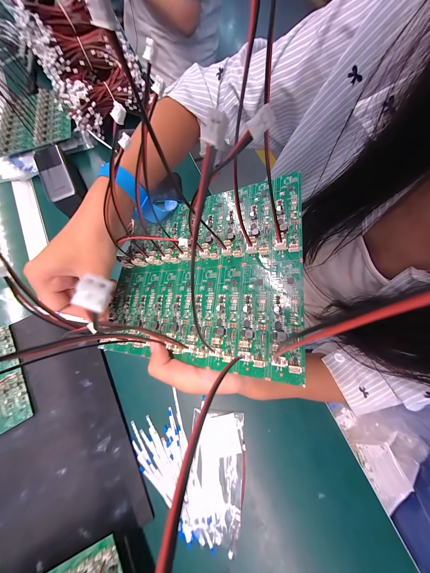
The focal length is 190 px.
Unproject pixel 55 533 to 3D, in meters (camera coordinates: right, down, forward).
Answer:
(-0.223, 0.345, 0.260)

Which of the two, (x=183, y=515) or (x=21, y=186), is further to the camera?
(x=21, y=186)

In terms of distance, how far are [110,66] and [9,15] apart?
24.4cm

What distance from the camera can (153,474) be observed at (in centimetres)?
27.9

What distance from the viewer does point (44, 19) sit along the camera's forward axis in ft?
1.109

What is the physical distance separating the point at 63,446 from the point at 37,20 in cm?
71.8

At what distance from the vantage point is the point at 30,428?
0.290 metres

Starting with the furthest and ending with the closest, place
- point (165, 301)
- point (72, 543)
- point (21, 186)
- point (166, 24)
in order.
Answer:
point (166, 24), point (21, 186), point (72, 543), point (165, 301)

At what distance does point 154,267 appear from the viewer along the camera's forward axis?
20.3 cm

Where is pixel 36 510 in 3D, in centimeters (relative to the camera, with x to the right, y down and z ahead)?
(-25.5, 32.1, 26.7)

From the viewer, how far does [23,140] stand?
39.5cm

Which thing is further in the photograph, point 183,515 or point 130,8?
point 130,8

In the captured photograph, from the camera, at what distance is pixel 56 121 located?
0.403 meters

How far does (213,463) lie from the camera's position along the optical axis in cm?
28.4

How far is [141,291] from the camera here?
0.653 feet

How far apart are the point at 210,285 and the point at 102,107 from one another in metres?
0.480

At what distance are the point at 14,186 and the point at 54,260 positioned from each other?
462 mm

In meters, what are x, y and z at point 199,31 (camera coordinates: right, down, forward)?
(-0.051, -0.836, 0.610)

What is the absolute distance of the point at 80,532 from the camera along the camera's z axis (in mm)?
257

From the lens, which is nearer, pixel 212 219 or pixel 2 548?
pixel 212 219

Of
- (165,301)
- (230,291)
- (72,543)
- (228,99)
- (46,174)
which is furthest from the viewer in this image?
(46,174)

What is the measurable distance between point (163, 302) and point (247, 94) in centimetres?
24.4
